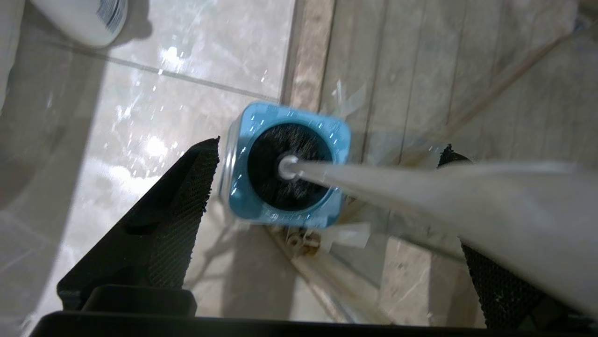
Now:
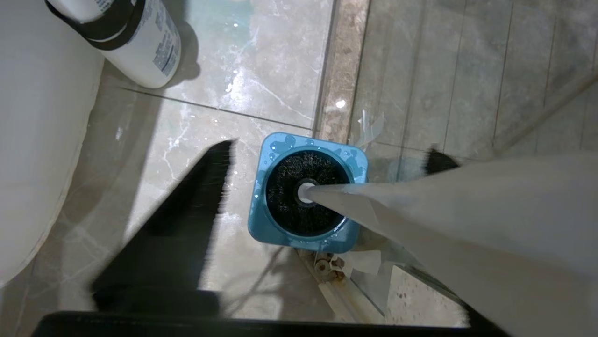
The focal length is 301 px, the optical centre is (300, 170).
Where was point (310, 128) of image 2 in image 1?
[278, 99]
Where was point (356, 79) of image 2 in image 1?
[326, 49]
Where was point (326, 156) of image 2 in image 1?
[308, 129]
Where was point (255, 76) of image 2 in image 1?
[217, 39]
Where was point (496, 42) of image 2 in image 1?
[454, 21]
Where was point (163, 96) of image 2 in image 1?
[108, 57]
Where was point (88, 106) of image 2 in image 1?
[6, 64]
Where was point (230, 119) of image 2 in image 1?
[190, 87]
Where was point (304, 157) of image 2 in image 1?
[286, 129]
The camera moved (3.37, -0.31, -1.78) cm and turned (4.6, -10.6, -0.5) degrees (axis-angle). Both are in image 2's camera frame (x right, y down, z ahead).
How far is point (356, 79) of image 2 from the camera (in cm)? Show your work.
Same point in image 1: (326, 49)
Lens distortion: small
With the camera's turn undone = (326, 49) rotated by (-4.6, 10.6, 0.5) degrees = (383, 73)
Shift in x = 383 − 356 = 27 px
Pixels from centre = 383 − 300 = 83 px
Depth = (focal length × move right − pixels from centre × move ahead) ÷ shift = (301 × 3.37 − 83 × (-1.78)) ÷ 27 = (1014.37 − (-147.74)) ÷ 27 = 1162.11 ÷ 27 = 43.0 cm
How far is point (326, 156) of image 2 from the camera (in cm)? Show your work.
Same point in image 1: (308, 129)
Lens distortion: small
With the camera's turn undone = (308, 129) rotated by (-4.6, 10.6, 0.5) degrees = (365, 153)
Shift in x = 365 − 326 = 39 px
Pixels from centre = 365 − 300 = 65 px
Depth = (focal length × move right − pixels from centre × move ahead) ÷ shift = (301 × 3.37 − 65 × (-1.78)) ÷ 39 = (1014.37 − (-115.7)) ÷ 39 = 1130.07 ÷ 39 = 29.0 cm
